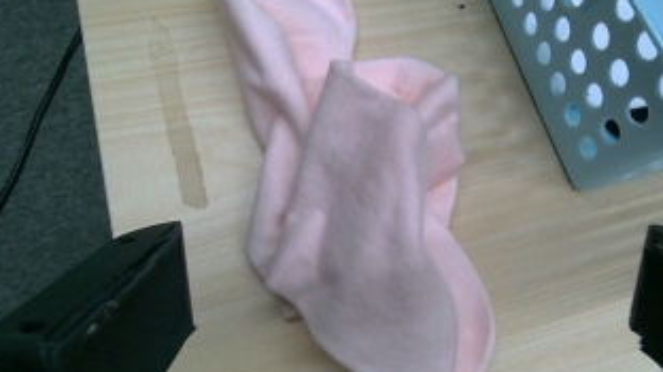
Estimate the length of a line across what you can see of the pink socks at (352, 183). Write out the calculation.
Actual size ≈ 8.6 cm
Edges: (256, 198), (460, 167)
Size in the image = √((460 - 256)² + (198 - 167)²) = 206 px
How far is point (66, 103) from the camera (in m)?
0.845
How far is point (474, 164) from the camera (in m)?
0.204
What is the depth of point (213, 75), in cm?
19.9
